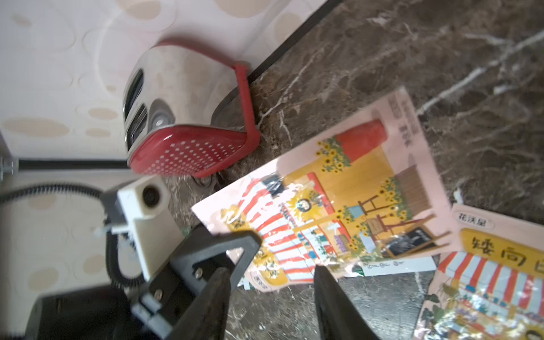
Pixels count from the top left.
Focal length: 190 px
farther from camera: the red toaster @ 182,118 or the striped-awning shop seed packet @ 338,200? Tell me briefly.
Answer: The red toaster is deeper.
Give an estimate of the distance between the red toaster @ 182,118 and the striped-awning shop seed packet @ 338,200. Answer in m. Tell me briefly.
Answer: About 0.262m, straight-line.
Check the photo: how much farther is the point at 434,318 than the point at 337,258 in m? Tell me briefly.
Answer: Estimated 0.062m.
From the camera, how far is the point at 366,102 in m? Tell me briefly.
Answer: Close to 0.264m.
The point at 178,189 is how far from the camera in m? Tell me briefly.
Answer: It's about 0.678m away.
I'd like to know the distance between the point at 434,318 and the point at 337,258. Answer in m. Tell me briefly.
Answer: I get 0.172m.
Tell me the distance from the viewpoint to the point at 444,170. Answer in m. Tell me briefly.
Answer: Roughly 0.211m.
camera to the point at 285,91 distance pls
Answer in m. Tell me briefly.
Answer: It's about 0.358m away.
